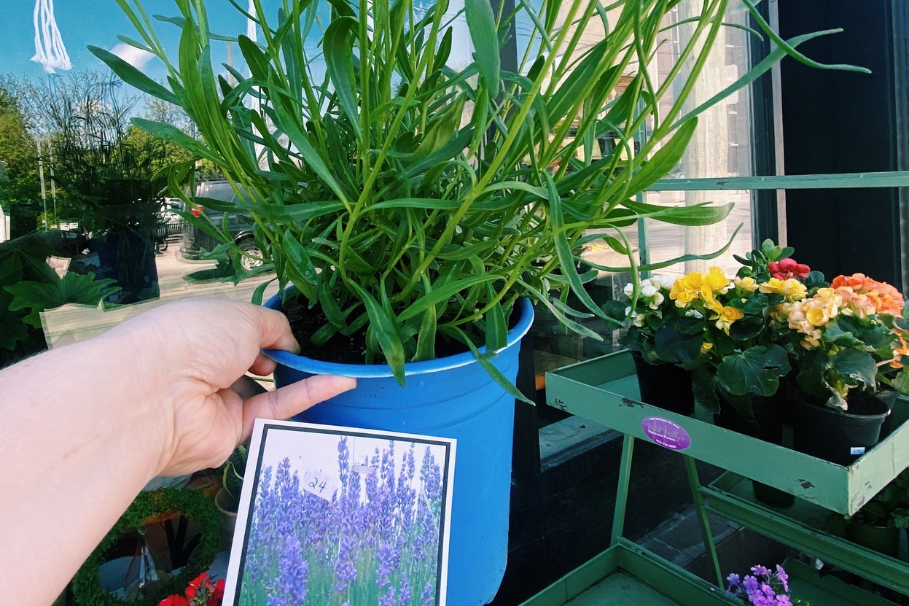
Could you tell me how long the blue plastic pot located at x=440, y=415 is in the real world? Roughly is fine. approximately 0.20 meters
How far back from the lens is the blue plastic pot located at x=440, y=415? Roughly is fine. approximately 0.42 meters
